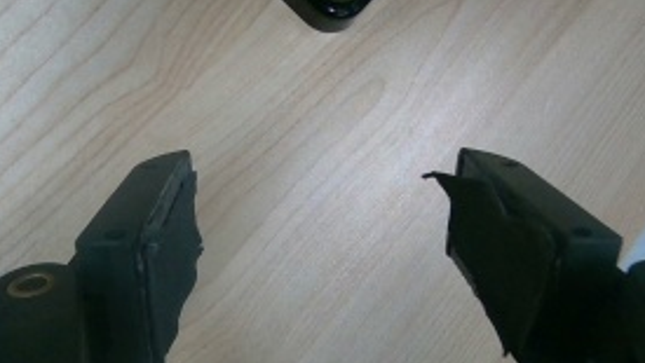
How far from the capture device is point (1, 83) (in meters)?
0.153

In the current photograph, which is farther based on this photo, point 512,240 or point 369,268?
point 369,268

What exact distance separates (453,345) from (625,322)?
0.406 feet

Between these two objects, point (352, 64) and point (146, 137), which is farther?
point (352, 64)

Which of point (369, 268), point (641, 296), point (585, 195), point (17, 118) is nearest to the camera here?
point (641, 296)

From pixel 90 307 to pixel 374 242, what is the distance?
4.86 inches

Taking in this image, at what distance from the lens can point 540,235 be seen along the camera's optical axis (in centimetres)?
8.0

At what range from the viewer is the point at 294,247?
0.176 metres

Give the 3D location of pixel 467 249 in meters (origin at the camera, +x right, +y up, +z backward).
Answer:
(0.029, -0.014, -0.106)

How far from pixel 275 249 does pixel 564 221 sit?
0.108m

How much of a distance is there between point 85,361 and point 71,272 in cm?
1.8

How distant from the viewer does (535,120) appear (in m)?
0.210

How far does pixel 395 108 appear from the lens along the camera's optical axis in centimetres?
19.1

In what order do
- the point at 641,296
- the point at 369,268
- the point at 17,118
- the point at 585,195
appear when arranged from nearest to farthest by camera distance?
the point at 641,296 → the point at 17,118 → the point at 369,268 → the point at 585,195

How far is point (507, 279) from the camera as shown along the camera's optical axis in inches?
3.51

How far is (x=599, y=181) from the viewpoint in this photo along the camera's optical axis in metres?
0.216

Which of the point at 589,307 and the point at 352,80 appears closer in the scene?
the point at 589,307

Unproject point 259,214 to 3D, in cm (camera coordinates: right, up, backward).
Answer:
(-2.2, -1.1, -17.3)

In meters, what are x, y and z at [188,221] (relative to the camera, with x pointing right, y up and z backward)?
(-0.027, -0.008, -0.101)

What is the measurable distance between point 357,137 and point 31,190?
0.110 meters

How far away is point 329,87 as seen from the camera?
184 millimetres

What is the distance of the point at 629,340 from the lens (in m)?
0.071

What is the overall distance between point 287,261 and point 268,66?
0.068 meters
